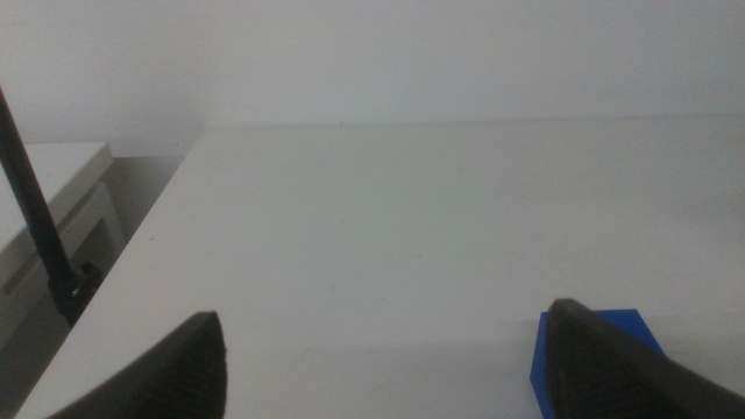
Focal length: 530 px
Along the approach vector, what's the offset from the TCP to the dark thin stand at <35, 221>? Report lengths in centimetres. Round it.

around 28cm

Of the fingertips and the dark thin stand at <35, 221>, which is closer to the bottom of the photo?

the fingertips

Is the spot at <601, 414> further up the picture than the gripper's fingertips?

no

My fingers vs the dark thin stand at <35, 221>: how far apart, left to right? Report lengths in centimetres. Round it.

26cm left

